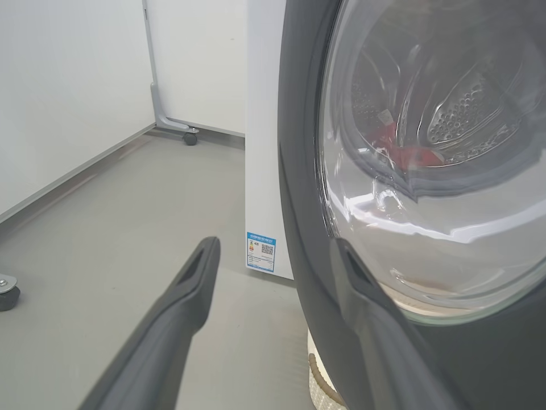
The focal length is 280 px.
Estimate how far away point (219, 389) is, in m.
0.453
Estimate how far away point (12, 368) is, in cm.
44.5
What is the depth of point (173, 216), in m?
0.788
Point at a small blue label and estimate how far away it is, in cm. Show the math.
Position in the image: (261, 244)
Opposite edges: (246, 251), (274, 253)
Apparent size = √((274 - 246)² + (253 - 251)²) = 28 px
Physical size ≈ 6.1 cm
Depth = focal length × physical size / apparent size = 280 × 6.1 / 28 = 61.0 cm
